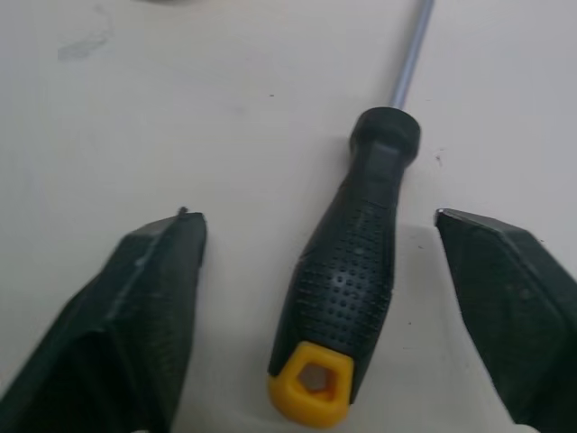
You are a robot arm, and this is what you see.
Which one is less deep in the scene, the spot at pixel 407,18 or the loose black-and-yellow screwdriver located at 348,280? The loose black-and-yellow screwdriver located at 348,280
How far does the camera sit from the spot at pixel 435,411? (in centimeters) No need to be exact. 8 centimeters
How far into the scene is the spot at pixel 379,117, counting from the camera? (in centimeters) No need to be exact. 10 centimeters
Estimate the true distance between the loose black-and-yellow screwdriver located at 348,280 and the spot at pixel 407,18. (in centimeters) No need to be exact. 12 centimeters
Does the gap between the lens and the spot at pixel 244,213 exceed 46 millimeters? Yep
